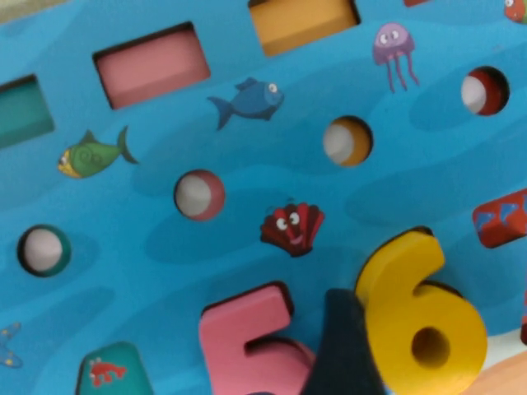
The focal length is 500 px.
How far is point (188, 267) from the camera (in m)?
0.11
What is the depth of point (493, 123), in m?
0.12
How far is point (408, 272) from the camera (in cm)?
11.2
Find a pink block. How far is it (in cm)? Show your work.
Position in the image: (137, 73)
Endpoints: (103, 84), (202, 51)
Size in the image = √((202 - 103)² + (84 - 51)²) = 104 px
True size ≈ 2.4 cm
Distance from the camera = focal length · true size / size in the image = 500 · 2.4 / 104 = 11.5 cm
